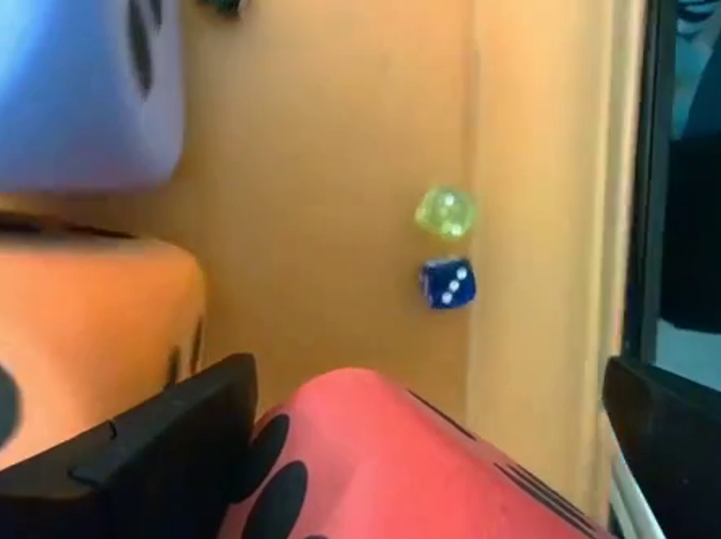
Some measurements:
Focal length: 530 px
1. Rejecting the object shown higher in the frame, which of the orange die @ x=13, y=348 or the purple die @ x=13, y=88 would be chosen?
the orange die
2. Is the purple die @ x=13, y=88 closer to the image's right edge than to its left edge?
no
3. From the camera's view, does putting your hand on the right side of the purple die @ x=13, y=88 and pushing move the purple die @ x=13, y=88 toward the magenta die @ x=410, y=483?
no
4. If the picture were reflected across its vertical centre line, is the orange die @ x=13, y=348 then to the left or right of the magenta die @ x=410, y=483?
right
